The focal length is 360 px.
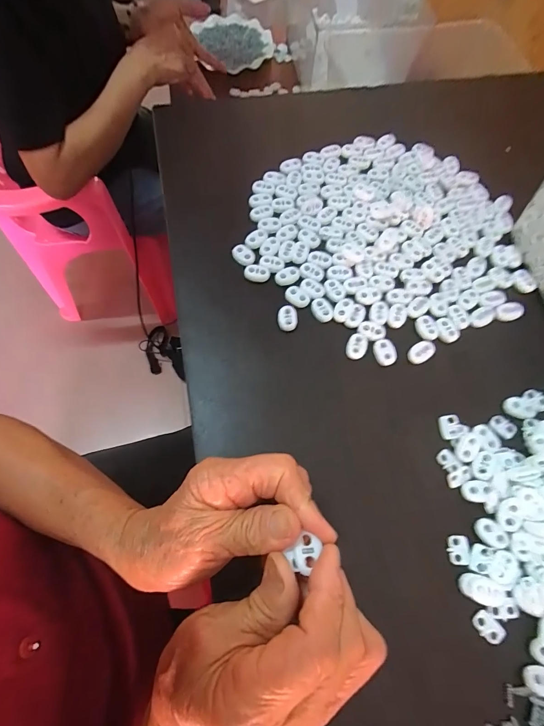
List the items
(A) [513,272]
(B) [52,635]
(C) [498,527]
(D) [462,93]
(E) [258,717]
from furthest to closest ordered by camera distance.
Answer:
(D) [462,93]
(A) [513,272]
(C) [498,527]
(B) [52,635]
(E) [258,717]

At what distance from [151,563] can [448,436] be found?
229 millimetres

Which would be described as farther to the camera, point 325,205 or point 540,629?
point 325,205

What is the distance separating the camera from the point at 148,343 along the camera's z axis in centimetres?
107.2

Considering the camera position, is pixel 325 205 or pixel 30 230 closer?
pixel 325 205

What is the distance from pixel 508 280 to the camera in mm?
348

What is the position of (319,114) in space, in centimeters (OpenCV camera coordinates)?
(5.3, -29.3, 46.2)

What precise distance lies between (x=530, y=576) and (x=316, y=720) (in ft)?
0.60

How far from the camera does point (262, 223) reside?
1.161 feet

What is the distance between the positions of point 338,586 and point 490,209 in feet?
1.24

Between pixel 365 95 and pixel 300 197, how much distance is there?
0.21 metres

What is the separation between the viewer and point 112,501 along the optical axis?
8.72 inches

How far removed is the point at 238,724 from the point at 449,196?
0.44 m

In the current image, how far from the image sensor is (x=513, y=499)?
25.8cm

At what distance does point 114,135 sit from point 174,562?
665 millimetres

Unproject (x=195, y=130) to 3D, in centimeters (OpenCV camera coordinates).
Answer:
(-9.9, -28.5, 46.9)

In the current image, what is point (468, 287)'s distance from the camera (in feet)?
1.11

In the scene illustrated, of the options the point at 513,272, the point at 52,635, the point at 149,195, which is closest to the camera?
the point at 52,635

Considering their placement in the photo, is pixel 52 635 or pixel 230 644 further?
pixel 52 635

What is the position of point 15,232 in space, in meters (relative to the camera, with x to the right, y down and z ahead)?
(-0.633, -0.315, 0.871)

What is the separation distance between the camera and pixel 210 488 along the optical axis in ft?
0.60

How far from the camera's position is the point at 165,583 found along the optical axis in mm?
180

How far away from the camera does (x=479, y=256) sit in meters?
0.36
